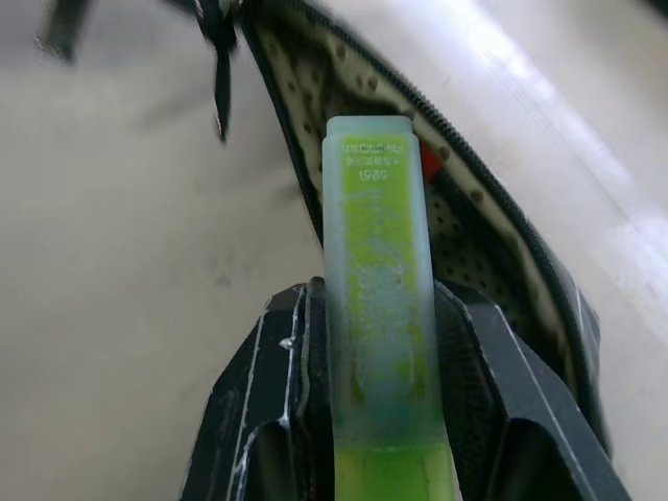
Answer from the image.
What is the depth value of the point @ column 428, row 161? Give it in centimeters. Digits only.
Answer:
11.7
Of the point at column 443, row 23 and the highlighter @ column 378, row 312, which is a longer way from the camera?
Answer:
point at column 443, row 23
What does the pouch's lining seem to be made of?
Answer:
Dotted fabric
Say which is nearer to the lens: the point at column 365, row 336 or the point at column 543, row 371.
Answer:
point at column 543, row 371
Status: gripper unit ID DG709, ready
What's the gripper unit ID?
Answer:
DG709
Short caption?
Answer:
Gripper holding a highlighter over an open pouch
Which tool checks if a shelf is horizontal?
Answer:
A spirit level
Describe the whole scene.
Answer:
A dark gripper holds a yellow-green highlighter between its two fingers. Behind it, an open zippered pouch with a dotted lining lies on a pale, shiny surface. A small bit of something red shows inside the pouch.
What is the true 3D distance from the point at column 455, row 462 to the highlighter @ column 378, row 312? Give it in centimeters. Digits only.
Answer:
3.2
